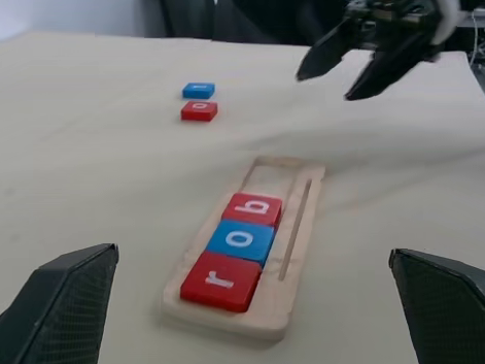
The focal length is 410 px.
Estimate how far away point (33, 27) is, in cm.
81.7
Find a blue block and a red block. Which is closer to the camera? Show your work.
Blue block: at (237, 238), depth ~ 20.6 cm
Red block: at (220, 282), depth ~ 18.0 cm
Depths: 18.0 < 20.6
Answer: red block
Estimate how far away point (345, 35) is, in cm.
31.3
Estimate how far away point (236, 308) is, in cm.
16.9
